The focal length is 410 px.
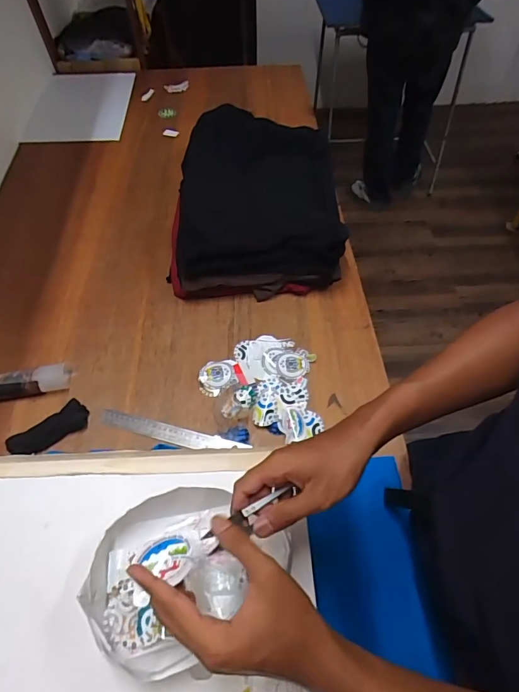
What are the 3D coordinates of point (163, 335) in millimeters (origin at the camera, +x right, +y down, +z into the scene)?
(-194, -24, 827)

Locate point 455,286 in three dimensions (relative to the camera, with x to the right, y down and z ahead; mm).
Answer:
(923, -290, 1911)

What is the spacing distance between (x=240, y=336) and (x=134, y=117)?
0.835 meters

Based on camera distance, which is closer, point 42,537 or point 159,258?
point 42,537

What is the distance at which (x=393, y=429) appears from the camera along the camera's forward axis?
0.403m

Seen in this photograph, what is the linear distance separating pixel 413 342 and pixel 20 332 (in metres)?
1.461

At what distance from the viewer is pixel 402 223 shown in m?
2.112

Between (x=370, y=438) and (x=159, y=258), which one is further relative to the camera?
(x=159, y=258)

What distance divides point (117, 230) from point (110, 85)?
0.691m

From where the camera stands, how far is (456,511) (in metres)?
0.436

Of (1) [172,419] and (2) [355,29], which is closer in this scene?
(1) [172,419]

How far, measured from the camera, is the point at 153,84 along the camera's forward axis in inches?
50.51

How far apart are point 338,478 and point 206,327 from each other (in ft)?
1.703

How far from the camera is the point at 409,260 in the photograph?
199.7 cm

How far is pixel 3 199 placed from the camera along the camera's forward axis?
1.029 meters

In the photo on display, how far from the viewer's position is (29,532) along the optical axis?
489mm

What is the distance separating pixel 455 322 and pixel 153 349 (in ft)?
4.752

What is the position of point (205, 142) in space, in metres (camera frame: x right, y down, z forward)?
(-0.142, -0.539, 1.035)

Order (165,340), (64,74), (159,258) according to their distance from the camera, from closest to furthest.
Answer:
(165,340), (159,258), (64,74)

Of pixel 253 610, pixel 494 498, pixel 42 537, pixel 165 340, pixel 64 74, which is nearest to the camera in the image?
pixel 253 610

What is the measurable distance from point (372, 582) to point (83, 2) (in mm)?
2380

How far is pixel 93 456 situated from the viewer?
1.793 ft

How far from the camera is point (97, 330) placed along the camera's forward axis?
823mm
